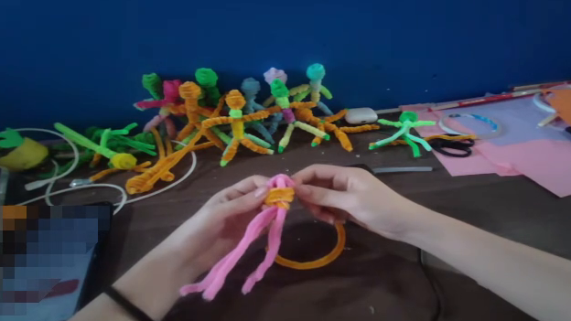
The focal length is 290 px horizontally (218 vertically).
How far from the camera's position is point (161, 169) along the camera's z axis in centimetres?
39.0

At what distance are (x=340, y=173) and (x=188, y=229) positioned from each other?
139 millimetres

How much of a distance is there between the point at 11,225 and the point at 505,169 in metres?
0.582

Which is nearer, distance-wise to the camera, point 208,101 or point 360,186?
point 360,186

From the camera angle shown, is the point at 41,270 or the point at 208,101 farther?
the point at 208,101

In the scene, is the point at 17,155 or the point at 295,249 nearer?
the point at 295,249

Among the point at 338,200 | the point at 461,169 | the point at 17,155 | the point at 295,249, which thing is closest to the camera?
the point at 338,200

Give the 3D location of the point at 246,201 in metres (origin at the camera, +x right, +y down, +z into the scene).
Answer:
(-0.031, 0.044, 0.238)

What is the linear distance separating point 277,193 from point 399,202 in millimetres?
100

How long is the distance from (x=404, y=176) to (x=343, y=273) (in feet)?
0.602

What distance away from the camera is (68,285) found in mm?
278

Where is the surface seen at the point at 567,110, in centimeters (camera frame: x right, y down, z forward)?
(44.3, -10.5, 42.9)

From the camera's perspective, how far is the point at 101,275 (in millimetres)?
291

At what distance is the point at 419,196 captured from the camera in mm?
345

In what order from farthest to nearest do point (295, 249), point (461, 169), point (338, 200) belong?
point (461, 169) → point (295, 249) → point (338, 200)

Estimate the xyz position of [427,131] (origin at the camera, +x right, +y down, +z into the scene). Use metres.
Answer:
(0.226, -0.061, 0.448)

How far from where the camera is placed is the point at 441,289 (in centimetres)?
24.9

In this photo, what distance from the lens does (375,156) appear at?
16.12 inches

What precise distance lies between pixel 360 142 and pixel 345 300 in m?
0.279

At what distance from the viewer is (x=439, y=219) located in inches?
8.77

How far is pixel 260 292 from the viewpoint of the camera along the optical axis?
10.53 inches

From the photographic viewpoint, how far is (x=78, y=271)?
28.9cm

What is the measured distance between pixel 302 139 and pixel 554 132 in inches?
14.86
